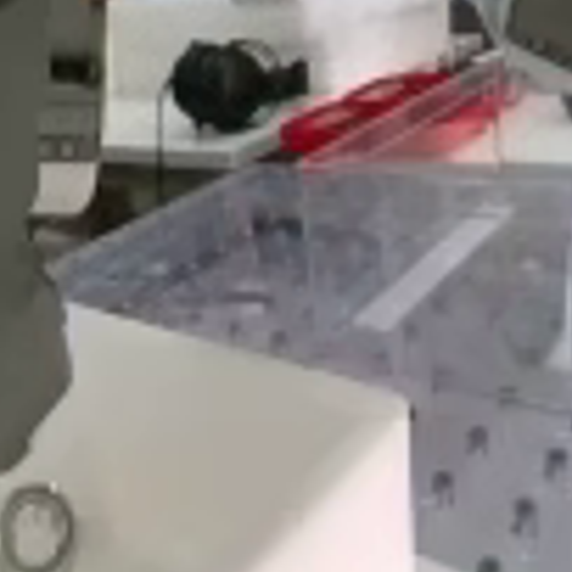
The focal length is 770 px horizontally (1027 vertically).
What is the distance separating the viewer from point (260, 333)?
1.086ft

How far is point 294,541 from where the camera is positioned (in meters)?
0.12

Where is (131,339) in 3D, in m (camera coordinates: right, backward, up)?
(-0.036, -0.175, -0.009)

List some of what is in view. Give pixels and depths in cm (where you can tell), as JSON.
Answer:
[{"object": "white container", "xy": [271, 429], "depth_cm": 13.9}, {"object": "clear plastic box", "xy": [552, 243]}, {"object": "larger nut", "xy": [36, 541]}]

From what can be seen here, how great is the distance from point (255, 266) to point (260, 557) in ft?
0.96

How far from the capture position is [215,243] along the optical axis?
1.441ft

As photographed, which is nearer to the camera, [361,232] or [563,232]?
[563,232]

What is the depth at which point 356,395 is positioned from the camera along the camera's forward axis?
0.475 feet

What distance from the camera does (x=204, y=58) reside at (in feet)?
3.33

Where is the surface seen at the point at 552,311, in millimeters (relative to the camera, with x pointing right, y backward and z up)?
(86, -257, -6)

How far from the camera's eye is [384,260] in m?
0.30

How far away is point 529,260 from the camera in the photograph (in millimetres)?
257

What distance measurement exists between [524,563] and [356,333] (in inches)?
4.85

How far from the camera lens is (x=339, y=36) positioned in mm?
1170

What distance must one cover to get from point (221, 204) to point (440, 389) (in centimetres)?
23.6

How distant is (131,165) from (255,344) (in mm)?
809
